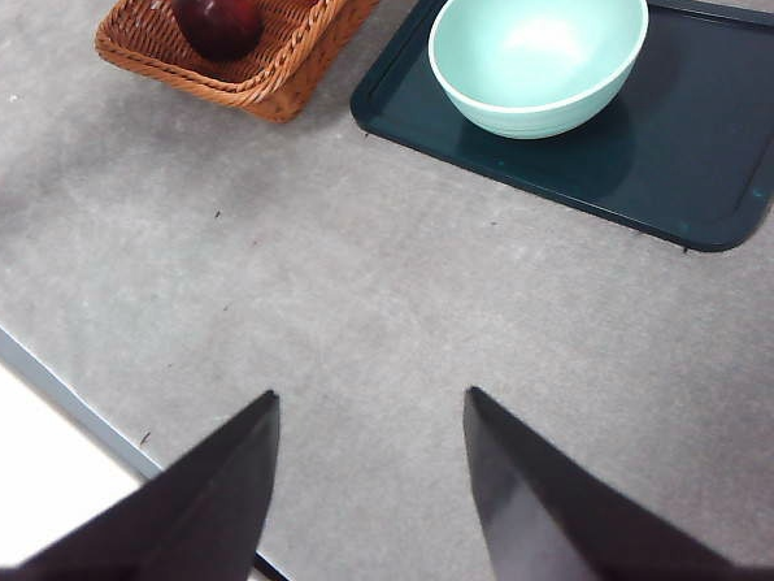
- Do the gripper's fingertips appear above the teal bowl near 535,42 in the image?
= no
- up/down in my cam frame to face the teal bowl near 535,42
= up
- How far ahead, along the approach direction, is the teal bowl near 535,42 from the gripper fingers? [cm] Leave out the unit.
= 31.2
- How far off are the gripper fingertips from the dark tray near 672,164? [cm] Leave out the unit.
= 28.4
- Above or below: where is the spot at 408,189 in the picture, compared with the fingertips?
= above
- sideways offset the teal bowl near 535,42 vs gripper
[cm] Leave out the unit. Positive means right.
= +11.0
